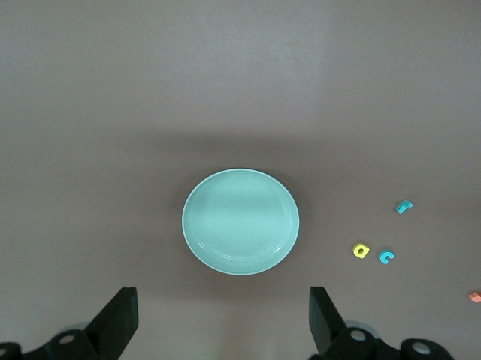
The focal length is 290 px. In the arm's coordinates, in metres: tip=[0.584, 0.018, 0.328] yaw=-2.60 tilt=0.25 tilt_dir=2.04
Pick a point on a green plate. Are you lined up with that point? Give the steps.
Green plate: at (241, 214)
Going straight down, the gripper lands at: (239, 153)
Offset right in the picture ≈ 0.001 m
Offset up in the picture ≈ -0.107 m
Picture right, in the arm's axes = (cos(yaw), sin(yaw)) = (cos(-2.60), sin(-2.60)) = (-0.857, -0.516)
Picture up, in the arm's axes = (-sin(yaw), cos(yaw)) = (0.516, -0.857)
Move = offset right × picture right + offset up × picture up = 0.001 × (-0.857, -0.516) + (-0.107) × (0.516, -0.857) = (-0.056, 0.091) m
Target = tip + move = (0.584, 0.018) + (-0.056, 0.091) = (0.528, 0.109) m
Length of the move = √((-0.056)² + 0.091²) = 0.107 m
Lined up (within 0.02 m)? 0.107 ≥ 0.02, so no
